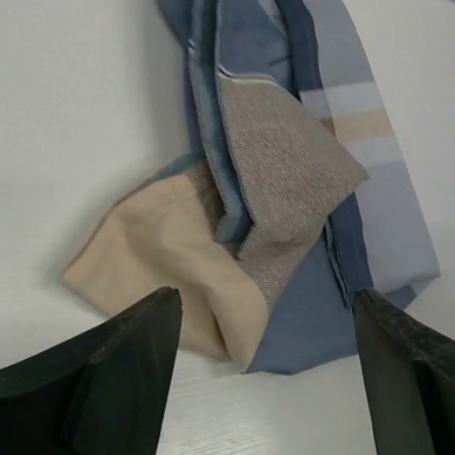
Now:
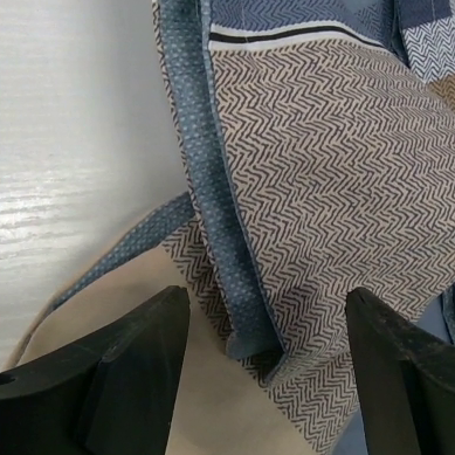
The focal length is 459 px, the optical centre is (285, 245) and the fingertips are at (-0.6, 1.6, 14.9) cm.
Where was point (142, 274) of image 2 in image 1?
[174, 186]
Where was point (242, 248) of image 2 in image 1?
[230, 174]
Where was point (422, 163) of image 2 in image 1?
[315, 144]
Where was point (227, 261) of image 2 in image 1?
[225, 177]
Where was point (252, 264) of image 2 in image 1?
[238, 181]
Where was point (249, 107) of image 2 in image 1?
[236, 105]
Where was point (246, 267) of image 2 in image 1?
[232, 183]
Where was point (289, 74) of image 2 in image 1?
[252, 96]
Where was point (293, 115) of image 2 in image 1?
[255, 113]
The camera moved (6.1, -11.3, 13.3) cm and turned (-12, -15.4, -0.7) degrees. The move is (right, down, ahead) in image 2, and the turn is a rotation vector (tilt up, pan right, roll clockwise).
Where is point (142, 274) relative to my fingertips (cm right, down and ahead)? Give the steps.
Same point in image 1: (174, 186)
Lens distortion: small
Corrected for the turn = (174, 186) rotated by (12, 15.4, 0.7) degrees = (299, 86)
Shift in y = 86 - 274 = -188 px
Pixels from centre = 86 - 245 = -159 px
Depth = (focal length · move down - pixels from centre · move ahead) / shift = (459 · (-11.3) - (-159) · 13.3) / (-188) = (-5186.7 - (-2114.7)) / (-188) = -3072 / (-188) = 16.3 cm
Right of the camera = (x - centre x) · depth / focal length = (142 - 285) · 16.3 / 459 = -5.1 cm
Down from the camera = (y - centre y) · depth / focal length = (274 - 245) · 16.3 / 459 = 1.0 cm
Offset = (right, down, depth) - fingertips = (-5.1, 1.0, 16.3) - (-0.6, 1.6, 14.9) = (-4.5, -0.6, 1.4) cm
Would the fingertips close on that exact spot? maybe
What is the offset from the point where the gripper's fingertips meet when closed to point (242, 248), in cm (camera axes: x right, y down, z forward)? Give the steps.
Same point in image 1: (230, 174)
Lens distortion: small
Corrected for the turn = (230, 174) rotated by (12, 15.4, 0.7) degrees = (357, 70)
Shift in y = 70 - 248 = -178 px
Pixels from centre = 70 - 245 = -175 px
Depth = (focal length · move down - pixels from centre · move ahead) / shift = (459 · (-11.3) - (-175) · 13.3) / (-178) = (-5186.7 - (-2327.5)) / (-178) = -2859.2 / (-178) = 16.1 cm
Right of the camera = (x - centre x) · depth / focal length = (242 - 285) · 16.1 / 459 = -1.5 cm
Down from the camera = (y - centre y) · depth / focal length = (248 - 245) · 16.1 / 459 = 0.1 cm
Offset = (right, down, depth) - fingertips = (-1.5, 0.1, 16.1) - (-0.6, 1.6, 14.9) = (-0.9, -1.5, 1.2) cm
Would the fingertips close on that exact spot? no
